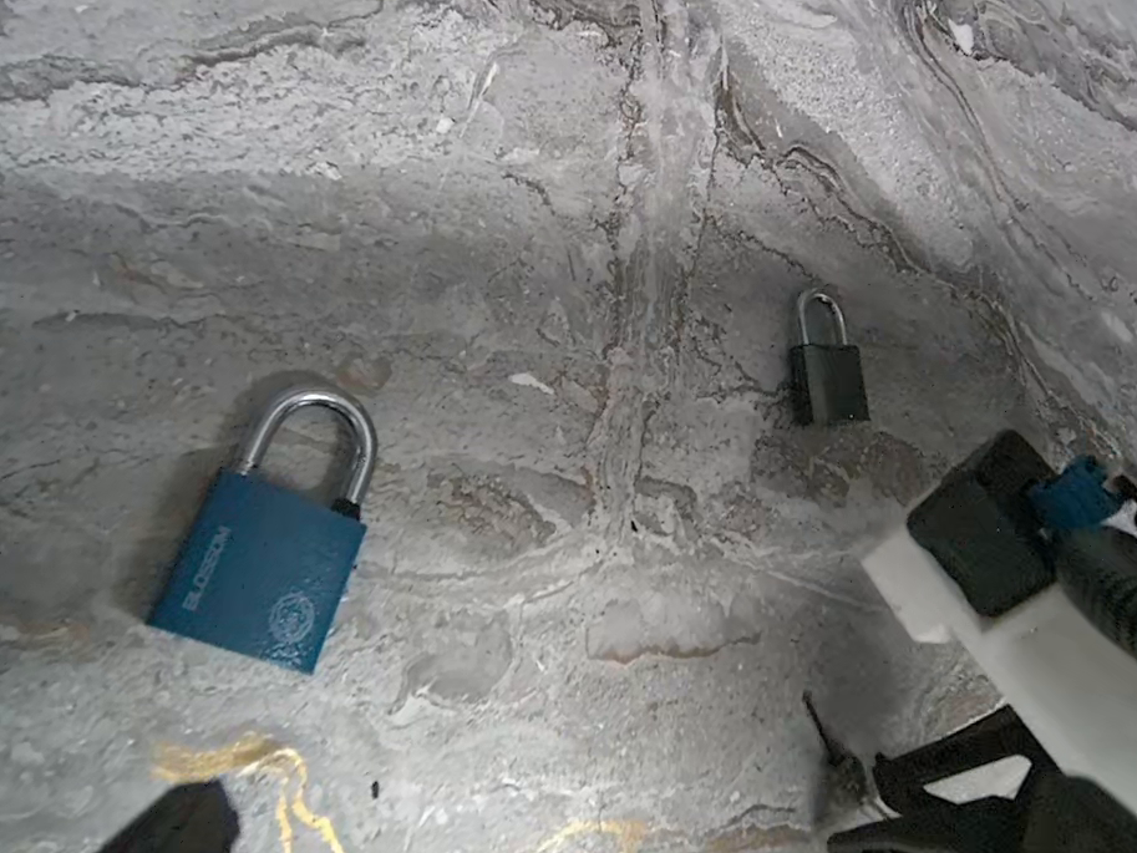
Q: With two side-by-side cameras at this spot, which would have the bigger pixel offset between views: the blue padlock near (x=272, y=547) or the dark padlock near (x=827, y=381)?
A: The blue padlock.
Q: Is the horizontal gap from the silver shackle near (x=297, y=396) to the right edge bigger than half the image width?
A: Yes.
Q: Suppose the silver shackle and a cup placed at the exact middle of the image trade positions. Which way does the cup travel, left or right?
A: Left.
Q: Considering only the dark padlock near (x=827, y=381) and the silver shackle, is the silver shackle in the foreground or the background?
A: The foreground.
Q: Suppose you tipped the photo onto its side so its top edge faced right. Which of the blue padlock near (x=272, y=547) or the dark padlock near (x=827, y=381) would sit nearer the right edge?
A: The dark padlock.
Q: In the image, which direction should the blue padlock near (x=272, y=547) be nudged to increase its distance from the dark padlock near (x=827, y=381), right or left?
A: Left.
